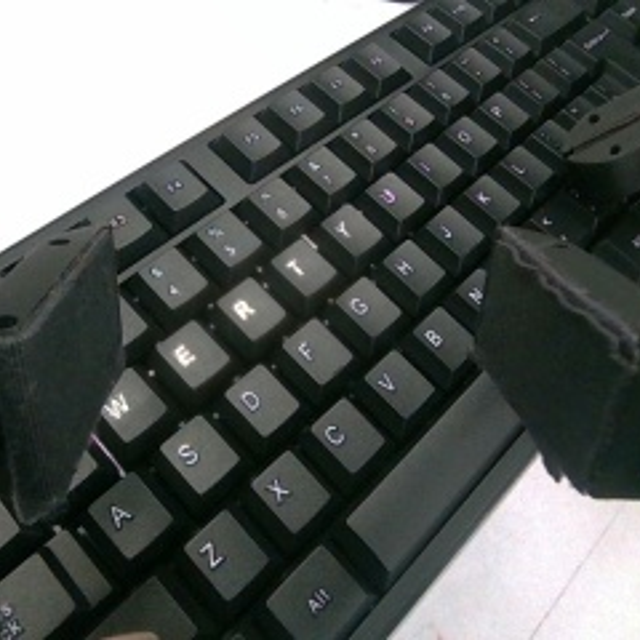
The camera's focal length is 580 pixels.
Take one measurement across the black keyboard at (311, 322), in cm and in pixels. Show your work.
Actual span ~ 13.1 cm
Endpoints: (197, 133), (453, 555)
Apparent span = sqrt((453 - 197)**2 + (555 - 133)**2) = 494 px
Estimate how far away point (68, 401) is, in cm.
8.9
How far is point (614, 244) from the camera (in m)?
0.170
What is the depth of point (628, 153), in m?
0.159
